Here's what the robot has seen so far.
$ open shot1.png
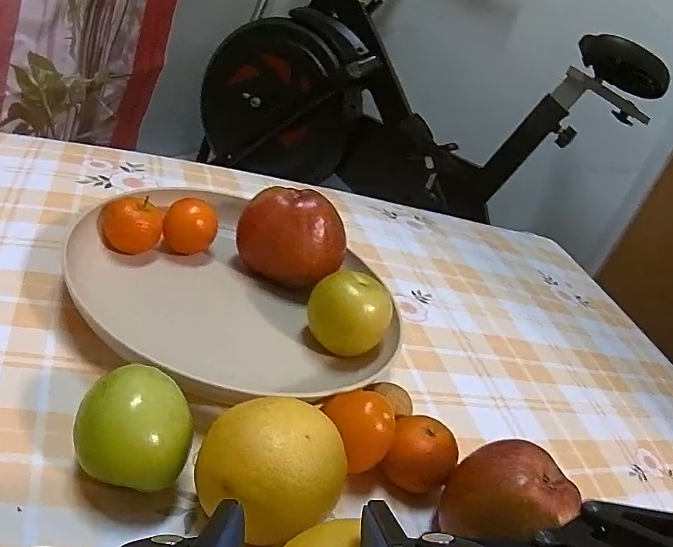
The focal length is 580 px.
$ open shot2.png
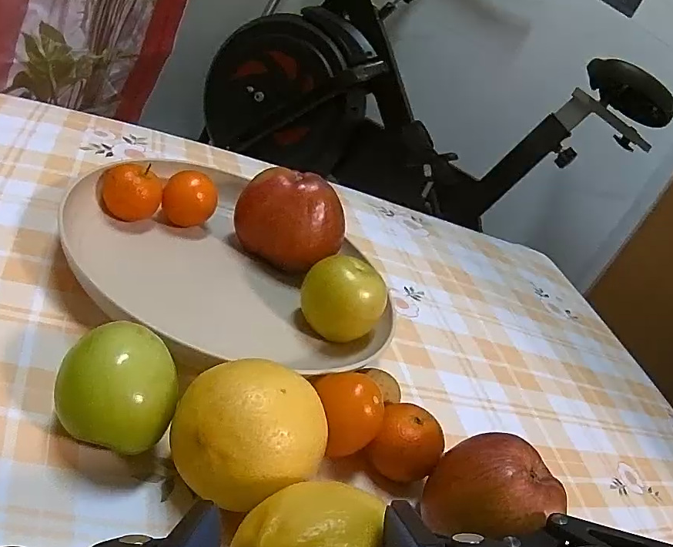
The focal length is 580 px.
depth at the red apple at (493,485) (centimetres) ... 21.3
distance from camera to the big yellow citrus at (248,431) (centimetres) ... 18.1
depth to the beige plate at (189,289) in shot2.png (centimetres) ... 30.0
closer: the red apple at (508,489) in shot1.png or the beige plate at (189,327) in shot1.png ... red apple
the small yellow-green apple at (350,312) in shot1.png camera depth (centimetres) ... 30.6
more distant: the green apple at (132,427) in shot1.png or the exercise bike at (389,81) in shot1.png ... exercise bike
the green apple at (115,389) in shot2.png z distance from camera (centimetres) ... 17.7
